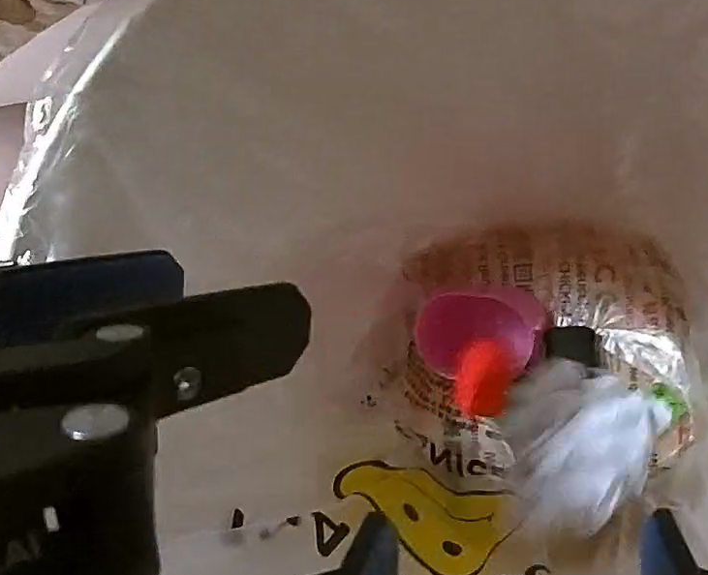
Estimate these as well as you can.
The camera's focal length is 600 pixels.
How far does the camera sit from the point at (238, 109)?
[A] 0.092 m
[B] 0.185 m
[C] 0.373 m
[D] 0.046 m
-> B
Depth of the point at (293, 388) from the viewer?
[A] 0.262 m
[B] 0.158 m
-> A
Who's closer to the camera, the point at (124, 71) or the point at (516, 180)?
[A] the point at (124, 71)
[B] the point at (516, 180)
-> A
